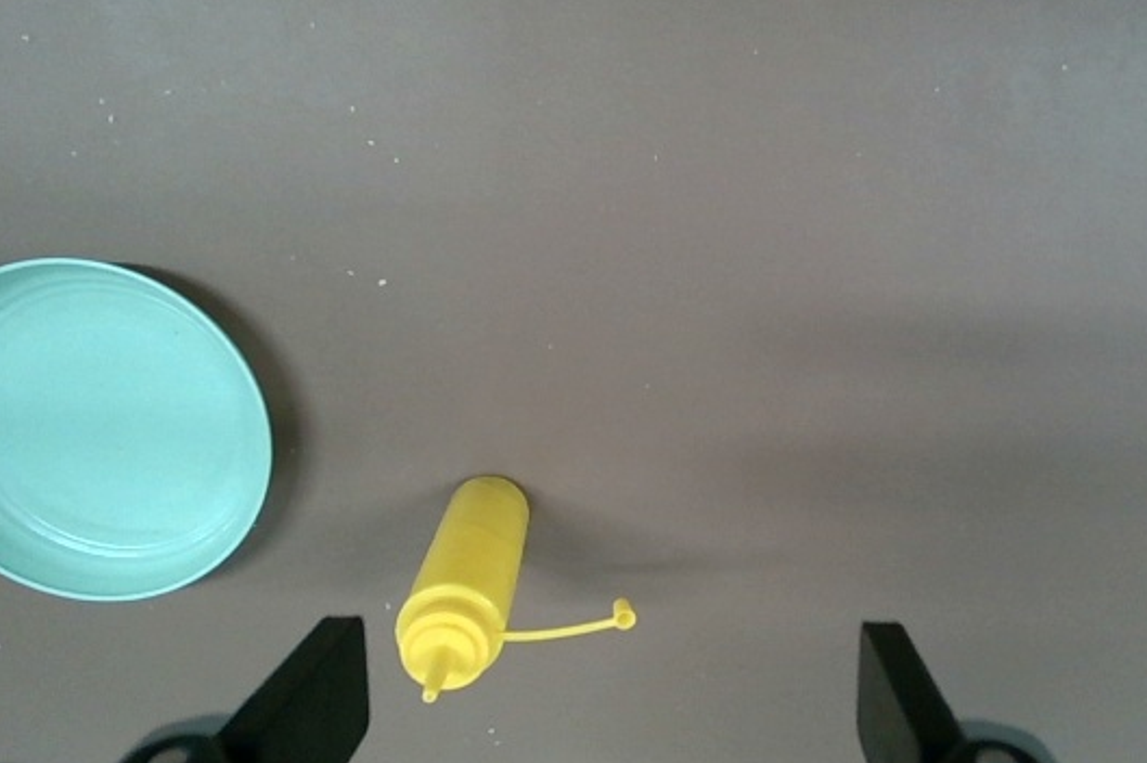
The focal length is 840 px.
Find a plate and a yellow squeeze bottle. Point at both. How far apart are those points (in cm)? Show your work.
Plate: at (124, 434), depth ≈ 48.2 cm
Yellow squeeze bottle: at (452, 618), depth ≈ 36.2 cm
Gap across the image ≈ 23.2 cm
Depth gap = 48.2 − 36.2 = 12.0 cm
Total distance = √(gap across the image² + depth gap²) = √(23.2² + 12.0²) = 26.1 cm
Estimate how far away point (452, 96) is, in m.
0.452
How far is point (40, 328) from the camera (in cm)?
46.5
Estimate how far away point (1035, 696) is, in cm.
54.8
